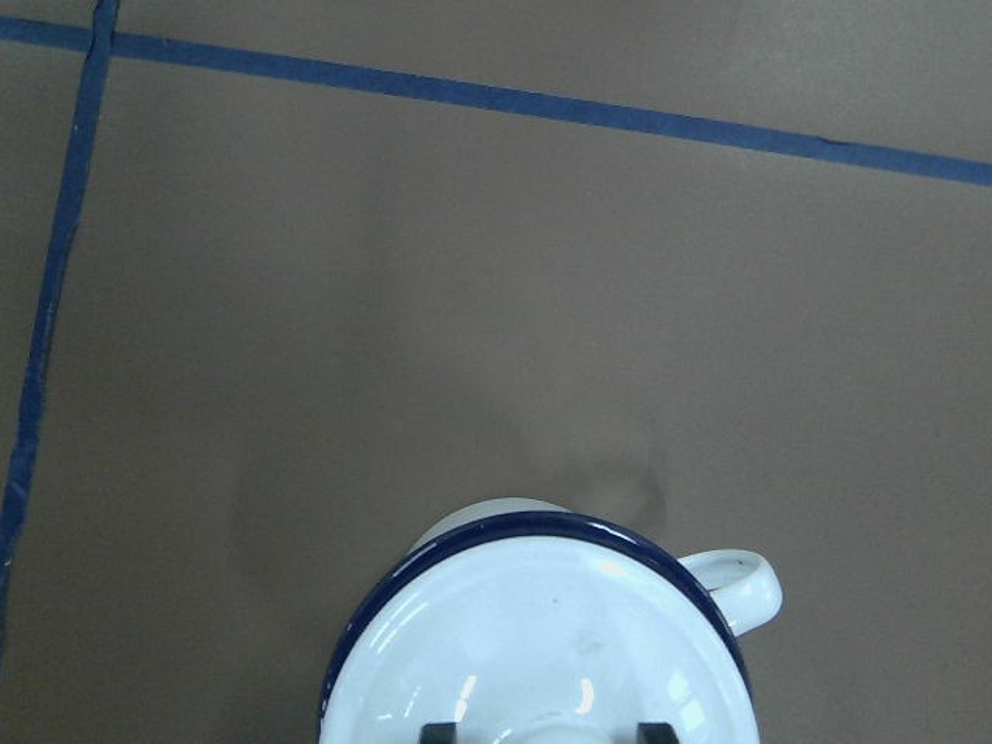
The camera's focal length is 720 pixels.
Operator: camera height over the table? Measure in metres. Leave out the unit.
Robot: 0.288
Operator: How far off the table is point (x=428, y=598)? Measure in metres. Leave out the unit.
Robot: 0.117
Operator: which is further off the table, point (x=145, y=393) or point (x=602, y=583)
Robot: point (x=602, y=583)
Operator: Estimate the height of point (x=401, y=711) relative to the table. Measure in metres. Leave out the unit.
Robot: 0.119
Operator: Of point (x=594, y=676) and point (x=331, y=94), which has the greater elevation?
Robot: point (x=594, y=676)
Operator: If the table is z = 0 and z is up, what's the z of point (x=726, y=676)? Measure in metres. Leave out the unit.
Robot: 0.114
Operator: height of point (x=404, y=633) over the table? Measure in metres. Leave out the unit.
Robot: 0.117
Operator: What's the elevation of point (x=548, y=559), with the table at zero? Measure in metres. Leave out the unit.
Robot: 0.118
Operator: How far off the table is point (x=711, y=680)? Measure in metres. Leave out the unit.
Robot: 0.116
